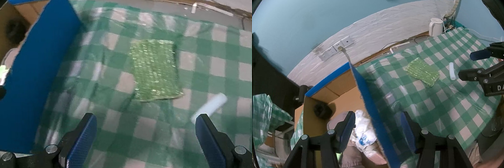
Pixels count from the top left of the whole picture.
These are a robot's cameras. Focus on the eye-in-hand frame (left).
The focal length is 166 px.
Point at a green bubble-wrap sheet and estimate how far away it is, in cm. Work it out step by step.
Pixel: (155, 69)
Edge pixels: (133, 72), (178, 66)
Size in pixels = √((178 − 133)² + (72 − 66)²) = 45 px
Physical size ≈ 7.8 cm
Depth = focal length × physical size / size in pixels = 166 × 7.8 / 45 = 28.8 cm
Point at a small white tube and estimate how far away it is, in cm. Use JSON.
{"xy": [209, 105], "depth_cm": 25.7}
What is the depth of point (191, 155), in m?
0.23
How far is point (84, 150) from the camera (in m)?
0.09
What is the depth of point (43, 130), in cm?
24.7
